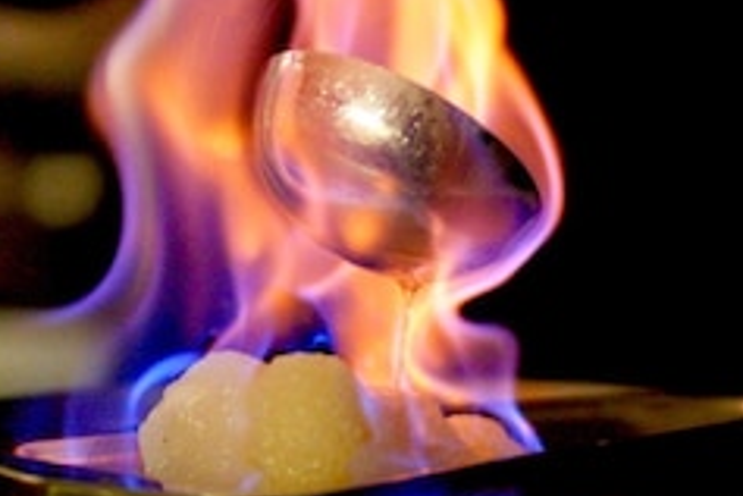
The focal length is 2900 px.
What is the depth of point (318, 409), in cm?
81.8
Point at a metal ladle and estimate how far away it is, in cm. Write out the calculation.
Pixel: (387, 167)
Opposite edges: (258, 98), (515, 237)
Size in pixels = √((515 - 258)² + (237 - 98)²) = 292 px
Physical size ≈ 8.5 cm
Depth = focal length · physical size / size in pixels = 2900 · 8.5 / 292 = 84.4 cm
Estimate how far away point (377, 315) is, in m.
0.920
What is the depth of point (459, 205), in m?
0.852
